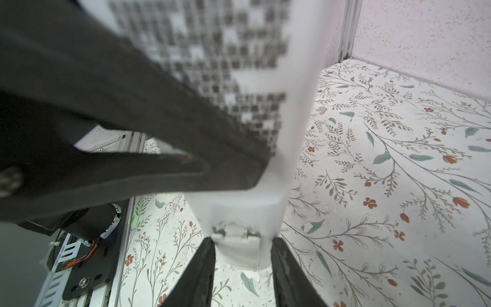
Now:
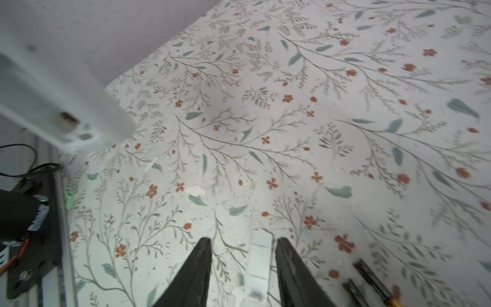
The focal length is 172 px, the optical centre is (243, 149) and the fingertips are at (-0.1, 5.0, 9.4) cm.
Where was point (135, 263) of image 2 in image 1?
out of view
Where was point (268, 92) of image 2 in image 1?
[346, 187]
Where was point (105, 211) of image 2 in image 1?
[161, 248]
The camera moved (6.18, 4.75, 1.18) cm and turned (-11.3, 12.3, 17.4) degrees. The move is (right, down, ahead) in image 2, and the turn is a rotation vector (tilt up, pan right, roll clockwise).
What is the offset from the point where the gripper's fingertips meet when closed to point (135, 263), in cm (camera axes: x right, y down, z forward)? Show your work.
Same point in image 1: out of view, so can't triangulate
Depth ≈ 21.4 cm
Right of the camera ≈ -13.5 cm
Down from the camera ≈ 13.4 cm
From the fingertips = (right, down, depth) - fingertips = (-13.5, 13.4, 21.4) - (-0.1, 5.0, 9.4) = (-13.4, 8.4, 12.0) cm
If I closed now, would that point be between the fingertips? no
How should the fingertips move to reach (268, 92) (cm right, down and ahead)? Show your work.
Same point in image 1: (346, 187)
Lens distortion: small, but non-square pixels can throw off triangulation
Depth ≈ 29.2 cm
Right of the camera ≈ 4.2 cm
Down from the camera ≈ -8.9 cm
From the fingertips = (right, down, depth) - fingertips = (4.2, -8.9, 29.2) - (-0.1, 5.0, 9.4) = (4.3, -13.9, 19.8) cm
If I closed now, would that point be between the fingertips? no
